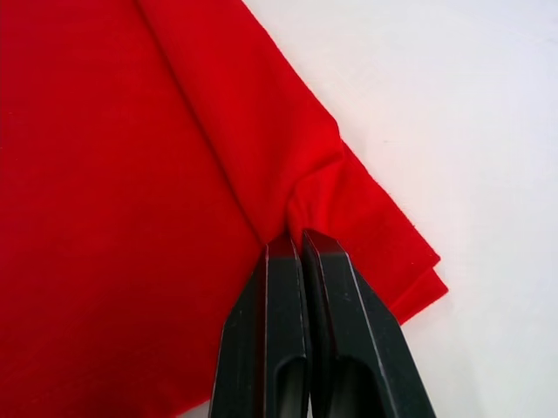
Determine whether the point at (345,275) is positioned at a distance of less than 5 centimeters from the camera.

No

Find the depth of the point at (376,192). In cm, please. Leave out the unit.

11.2

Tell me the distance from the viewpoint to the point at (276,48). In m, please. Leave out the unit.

0.143

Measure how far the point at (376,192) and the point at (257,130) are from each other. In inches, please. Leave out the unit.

1.8

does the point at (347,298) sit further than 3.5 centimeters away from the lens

Yes

